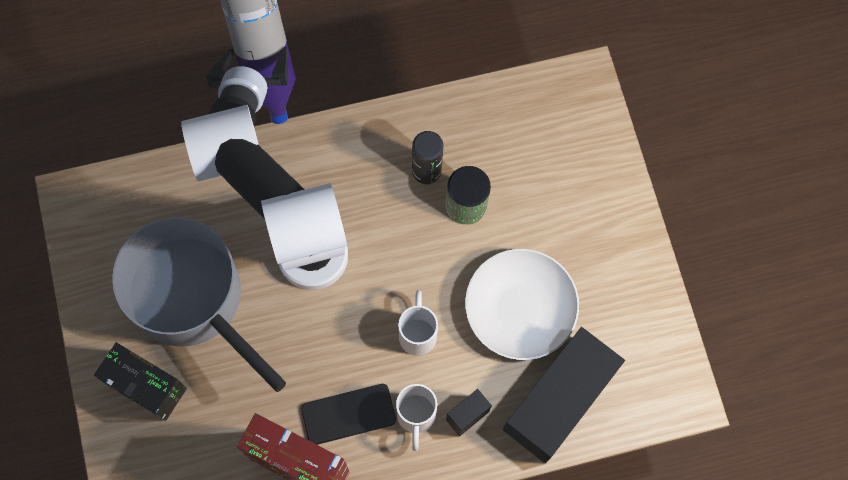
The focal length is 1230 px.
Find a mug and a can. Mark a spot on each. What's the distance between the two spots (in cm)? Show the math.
Mug: at (418, 328), depth ≈ 213.1 cm
Can: at (467, 195), depth ≈ 208.9 cm
Difference across the image ≈ 24.3 cm
Depth difference = 213.1 - 208.9 = 4.2 cm
Total distance = √(difference across the image² + depth difference²) = √(24.3² + 4.2²) = 24.7 cm
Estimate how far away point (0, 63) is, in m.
2.923
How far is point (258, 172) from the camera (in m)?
1.780
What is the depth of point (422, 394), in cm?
208.0
